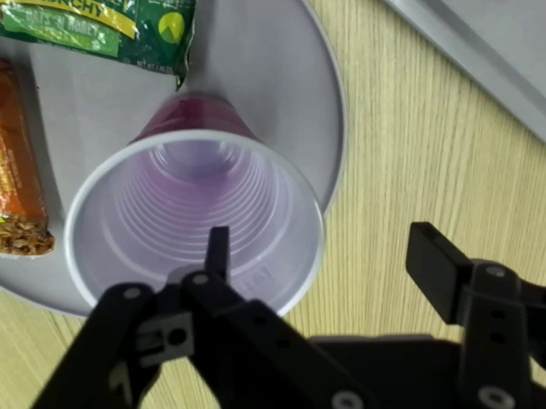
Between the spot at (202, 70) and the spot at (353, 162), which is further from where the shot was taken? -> The spot at (353, 162)
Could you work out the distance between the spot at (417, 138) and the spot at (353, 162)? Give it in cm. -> 4.2 cm
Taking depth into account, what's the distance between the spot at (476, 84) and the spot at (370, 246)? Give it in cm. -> 12.4 cm
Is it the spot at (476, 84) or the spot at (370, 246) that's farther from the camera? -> The spot at (370, 246)
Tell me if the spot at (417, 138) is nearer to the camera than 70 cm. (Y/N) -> Y
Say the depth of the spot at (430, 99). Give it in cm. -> 25.9 cm
